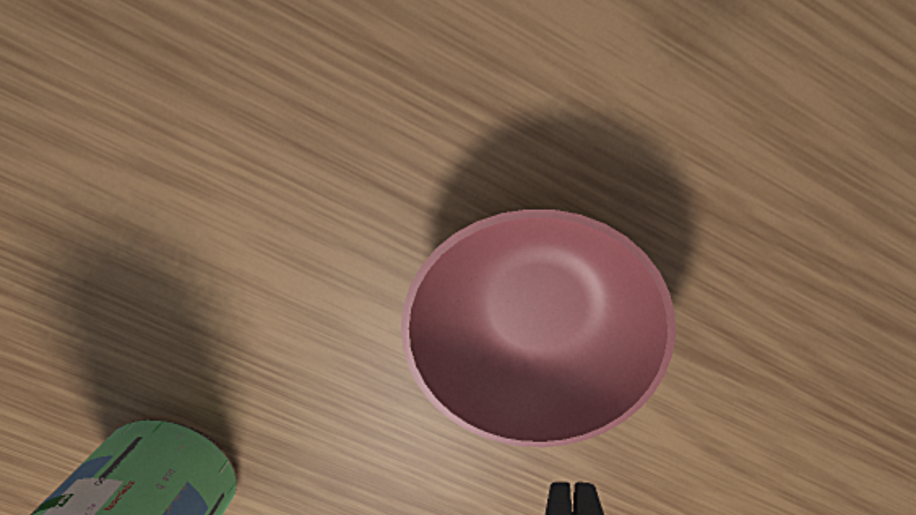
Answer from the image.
For the tool tip to get to pixel [294, 150], move it 10.3 cm left, 5.3 cm up and 11.8 cm forward.
Relative to the end effector, pixel [163, 327] falls on the left.
From the end effector fingertips to the bowl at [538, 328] it is 11.3 cm.
Pixel [163, 327] is at a depth of 25.7 cm.
